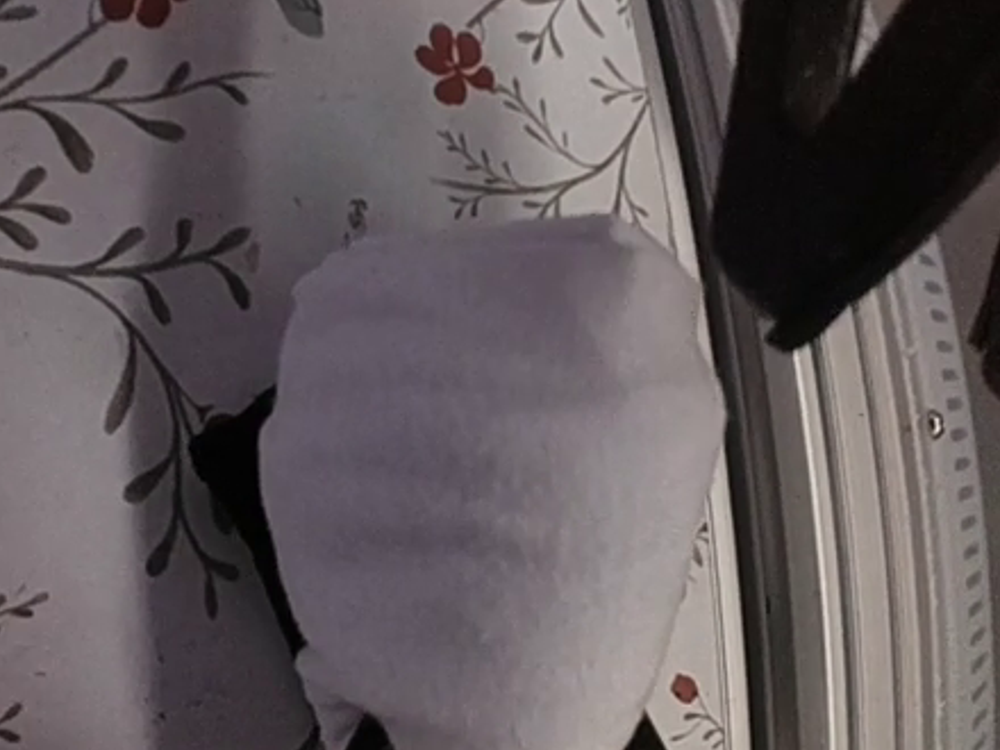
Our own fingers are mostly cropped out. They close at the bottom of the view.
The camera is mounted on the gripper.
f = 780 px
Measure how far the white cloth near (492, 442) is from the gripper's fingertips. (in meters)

0.047 m

